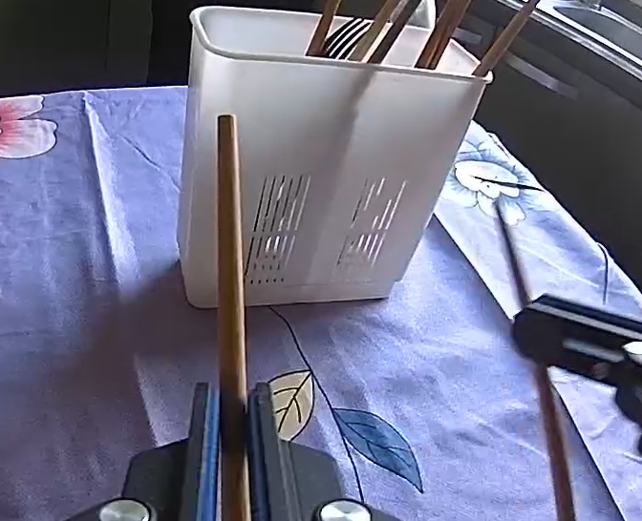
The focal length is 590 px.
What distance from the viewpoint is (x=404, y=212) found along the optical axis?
32.2cm

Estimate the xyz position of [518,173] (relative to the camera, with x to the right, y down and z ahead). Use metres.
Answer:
(0.195, -0.084, 0.552)

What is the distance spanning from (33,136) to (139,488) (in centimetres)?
41.7

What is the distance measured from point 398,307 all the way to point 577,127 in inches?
23.85

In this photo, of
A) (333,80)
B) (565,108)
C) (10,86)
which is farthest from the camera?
(10,86)

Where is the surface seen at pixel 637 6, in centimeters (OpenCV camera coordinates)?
(75.6, -57.4, 112.9)

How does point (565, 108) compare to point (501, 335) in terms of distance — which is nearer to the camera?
point (501, 335)

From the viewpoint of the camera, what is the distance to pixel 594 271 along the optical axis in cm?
46.1

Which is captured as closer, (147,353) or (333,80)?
(333,80)

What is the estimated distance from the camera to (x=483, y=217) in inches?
18.95

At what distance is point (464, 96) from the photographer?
277 mm

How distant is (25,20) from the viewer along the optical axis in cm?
151.9

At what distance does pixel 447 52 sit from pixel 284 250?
0.474ft

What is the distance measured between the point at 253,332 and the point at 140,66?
158.7 cm

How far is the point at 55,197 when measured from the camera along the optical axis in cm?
37.6

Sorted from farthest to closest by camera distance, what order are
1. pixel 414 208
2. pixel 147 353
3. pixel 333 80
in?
pixel 414 208 → pixel 147 353 → pixel 333 80

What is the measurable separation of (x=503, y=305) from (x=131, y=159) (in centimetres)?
29.5

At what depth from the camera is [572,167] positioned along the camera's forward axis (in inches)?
33.39

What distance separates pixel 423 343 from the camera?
0.355m

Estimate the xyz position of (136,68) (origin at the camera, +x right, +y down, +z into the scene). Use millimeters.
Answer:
(-567, -610, 1713)

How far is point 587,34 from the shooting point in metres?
0.814

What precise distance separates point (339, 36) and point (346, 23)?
0.033 feet
